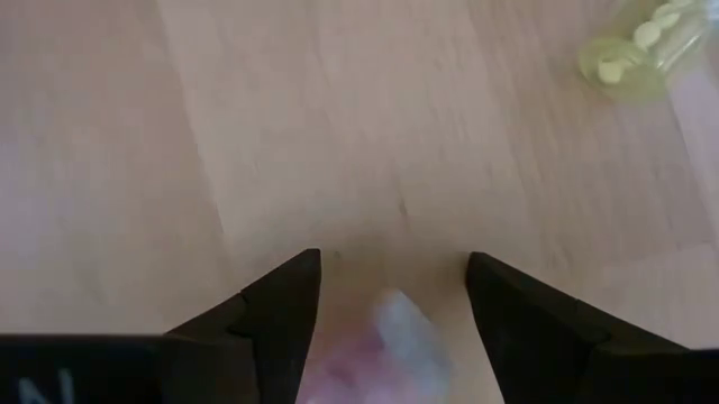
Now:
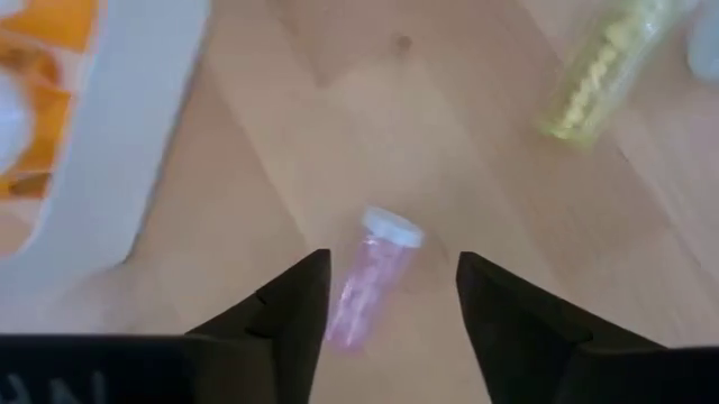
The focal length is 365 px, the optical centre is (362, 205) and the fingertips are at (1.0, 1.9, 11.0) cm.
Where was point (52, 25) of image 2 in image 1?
out of view
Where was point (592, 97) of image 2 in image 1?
[682, 17]
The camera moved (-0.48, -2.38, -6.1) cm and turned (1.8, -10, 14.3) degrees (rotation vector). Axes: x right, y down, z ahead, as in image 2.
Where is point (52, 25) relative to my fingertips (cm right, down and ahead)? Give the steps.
Match in image 1: out of view, so can't triangulate
Depth ≈ 15.8 cm
Right of the camera ≈ -13.6 cm
Down from the camera ≈ -7.9 cm
From the fingertips = (right, down, depth) - fingertips = (-13.6, -7.9, 15.8) - (1.0, 1.9, 11.0) = (-14.6, -9.8, 4.8) cm
Between the fingers? no
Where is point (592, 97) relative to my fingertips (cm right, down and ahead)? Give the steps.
Match in image 1: (682, 17)
Lens distortion: small
Corrected for the turn = (682, 17) rotated by (-1.8, 10, -14.3) degrees = (737, -94)
Shift in y = -94 - 97 = -191 px
Pixels from centre = -94 - 205 = -299 px
Depth = (focal length · move down - pixels from centre · move ahead) / shift = (365 · (-2.38) - (-299) · (-6.1)) / (-191) = (-868.7 - 1823.9) / (-191) = -2692.6 / (-191) = 14.1 cm
Right of the camera ≈ 9.0 cm
Down from the camera ≈ -4.3 cm
From the fingertips = (right, down, depth) - fingertips = (9.0, -4.3, 14.1) - (1.0, 1.9, 11.0) = (8.0, -6.2, 3.1) cm
Between the fingers? no
